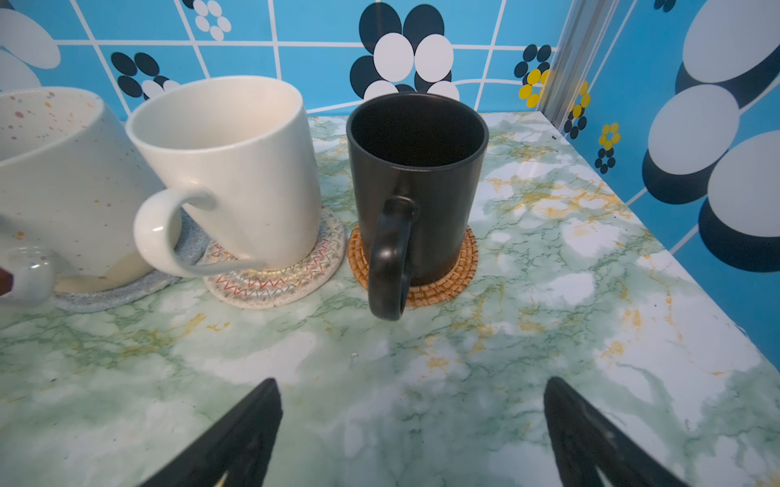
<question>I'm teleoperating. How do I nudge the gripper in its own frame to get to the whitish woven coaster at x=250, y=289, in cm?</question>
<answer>Left: 11.1 centimeters; down: 2.9 centimeters; forward: 9.4 centimeters.</answer>
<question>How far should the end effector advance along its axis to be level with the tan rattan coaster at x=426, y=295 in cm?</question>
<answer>9.8 centimeters.</answer>
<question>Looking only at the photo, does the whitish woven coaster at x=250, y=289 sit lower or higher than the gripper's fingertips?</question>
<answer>Higher.</answer>
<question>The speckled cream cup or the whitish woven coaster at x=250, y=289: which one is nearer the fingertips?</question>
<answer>The whitish woven coaster.</answer>
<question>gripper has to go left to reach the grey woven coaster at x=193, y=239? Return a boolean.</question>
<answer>True</answer>
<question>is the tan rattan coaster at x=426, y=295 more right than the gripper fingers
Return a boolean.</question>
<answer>True</answer>
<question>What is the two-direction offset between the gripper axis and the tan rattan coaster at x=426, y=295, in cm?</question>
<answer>Right: 1.5 centimeters; down: 3.6 centimeters.</answer>
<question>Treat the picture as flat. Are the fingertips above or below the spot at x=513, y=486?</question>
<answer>Above.</answer>
